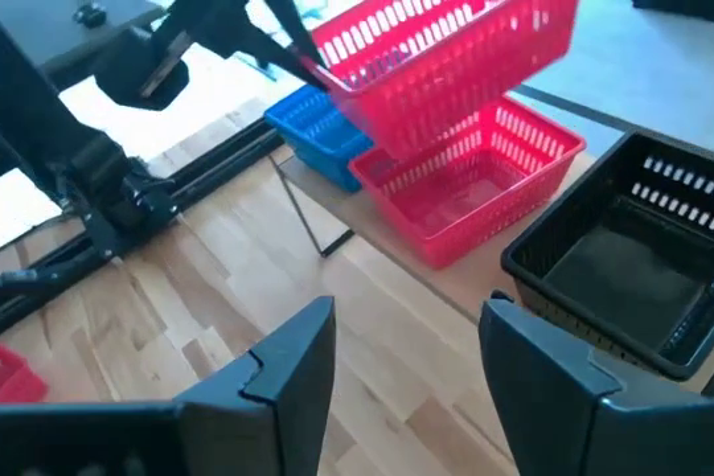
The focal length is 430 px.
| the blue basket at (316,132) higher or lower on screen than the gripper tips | higher |
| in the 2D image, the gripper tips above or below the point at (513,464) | above |
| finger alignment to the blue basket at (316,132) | 66 mm left, 4 mm up |
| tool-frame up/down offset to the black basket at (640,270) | 71 mm down |
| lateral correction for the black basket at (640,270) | 182 mm right |
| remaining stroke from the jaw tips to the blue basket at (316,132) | 352 mm |
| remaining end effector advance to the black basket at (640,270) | 180 mm |
